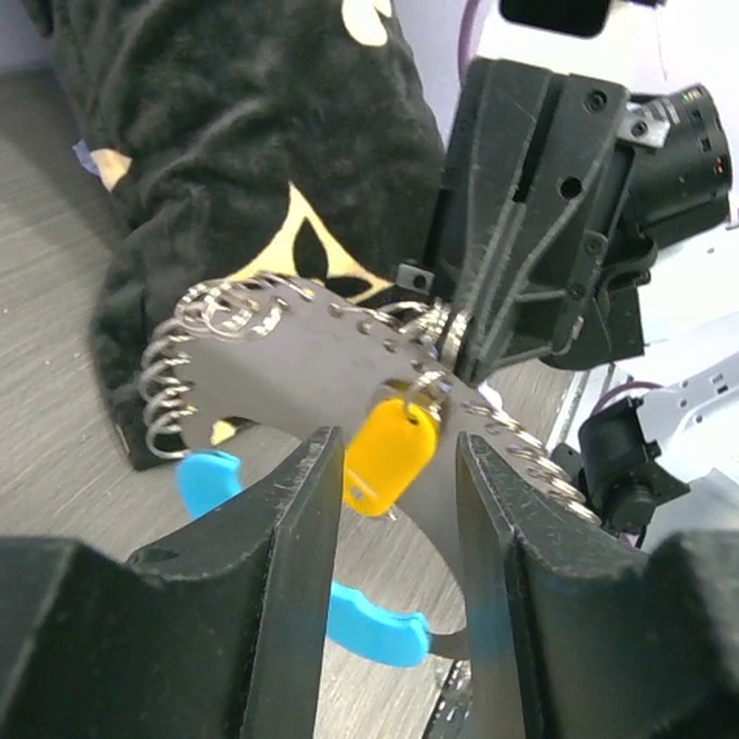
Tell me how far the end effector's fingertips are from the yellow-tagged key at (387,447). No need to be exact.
Estimated at 3 cm.
